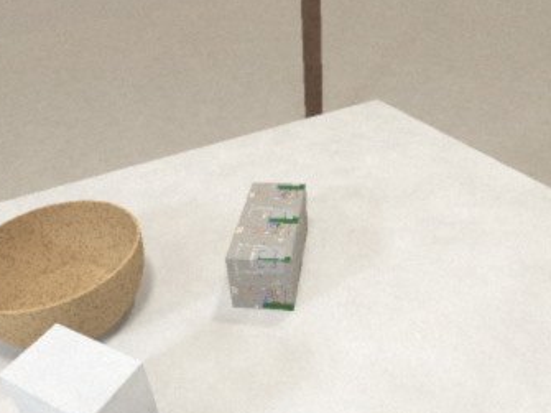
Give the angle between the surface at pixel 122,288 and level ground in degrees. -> 81
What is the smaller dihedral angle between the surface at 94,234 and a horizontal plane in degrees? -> 72
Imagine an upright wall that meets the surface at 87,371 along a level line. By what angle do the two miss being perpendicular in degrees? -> 0
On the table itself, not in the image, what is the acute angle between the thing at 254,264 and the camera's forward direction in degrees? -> 11
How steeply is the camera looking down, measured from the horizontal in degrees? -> 33
